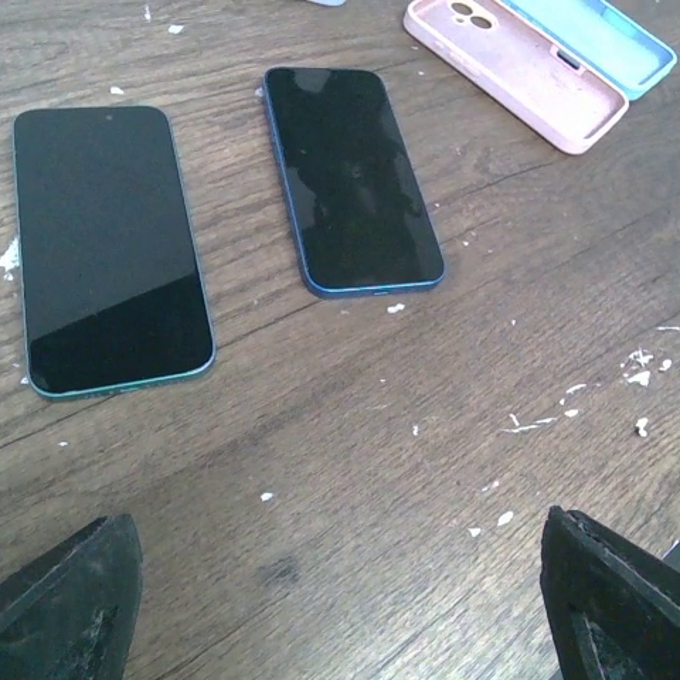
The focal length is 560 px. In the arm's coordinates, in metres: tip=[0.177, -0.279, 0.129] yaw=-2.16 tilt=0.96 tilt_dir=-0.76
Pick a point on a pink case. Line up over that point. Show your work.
Pink case: pixel (488, 41)
Going straight down, the gripper lands at: (264, 601)
Gap right in the picture ≈ 0.132 m
Gap up in the picture ≈ 0.349 m
Picture right, in the arm's axes = (cos(yaw), sin(yaw)) = (cos(-2.16), sin(-2.16)) = (-0.556, -0.831)
Picture up, in the arm's axes = (-sin(yaw), cos(yaw)) = (0.831, -0.556)
Move = gap right * picture right + gap up * picture up = 0.132 * (-0.556, -0.831) + 0.349 * (0.831, -0.556) = (0.217, -0.304) m
Target = tip + move = (0.177, -0.279) + (0.217, -0.304) = (0.394, -0.583) m
Length of the move = sqrt(0.217^2 + (-0.304)^2) = 0.374 m
Already lined up (within 0.02 m)? 0.374 >= 0.02, so no
